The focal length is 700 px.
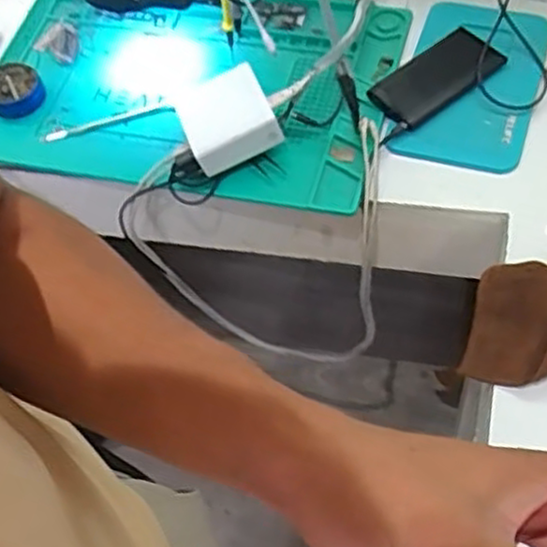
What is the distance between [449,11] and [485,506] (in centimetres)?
71.6

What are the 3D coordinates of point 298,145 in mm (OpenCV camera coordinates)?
(29, -125, 745)

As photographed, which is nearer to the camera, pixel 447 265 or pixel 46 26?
pixel 447 265

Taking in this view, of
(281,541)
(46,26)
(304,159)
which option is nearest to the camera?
(304,159)

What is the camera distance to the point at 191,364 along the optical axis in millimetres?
293

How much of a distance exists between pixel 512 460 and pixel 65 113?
684 mm

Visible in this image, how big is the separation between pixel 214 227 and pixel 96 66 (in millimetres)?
221

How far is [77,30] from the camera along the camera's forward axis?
0.870 m

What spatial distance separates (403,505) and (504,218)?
1.641ft

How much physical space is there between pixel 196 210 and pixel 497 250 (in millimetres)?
324

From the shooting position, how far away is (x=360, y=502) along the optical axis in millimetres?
228

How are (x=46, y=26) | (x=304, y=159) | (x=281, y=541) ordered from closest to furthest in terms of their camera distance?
(x=304, y=159)
(x=46, y=26)
(x=281, y=541)

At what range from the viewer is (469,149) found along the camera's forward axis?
2.305 feet

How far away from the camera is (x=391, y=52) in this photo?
80.6 cm

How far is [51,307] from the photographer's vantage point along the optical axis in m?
0.330

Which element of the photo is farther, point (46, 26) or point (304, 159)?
point (46, 26)

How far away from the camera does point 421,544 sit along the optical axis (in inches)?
8.09

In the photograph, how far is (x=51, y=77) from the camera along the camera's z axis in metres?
0.839

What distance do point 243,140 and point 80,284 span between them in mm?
392

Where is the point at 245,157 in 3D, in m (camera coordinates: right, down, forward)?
(-0.023, -0.107, 0.714)

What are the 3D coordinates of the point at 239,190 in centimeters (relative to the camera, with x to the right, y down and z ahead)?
(-3.0, -7.6, 71.6)

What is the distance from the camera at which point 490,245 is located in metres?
0.705
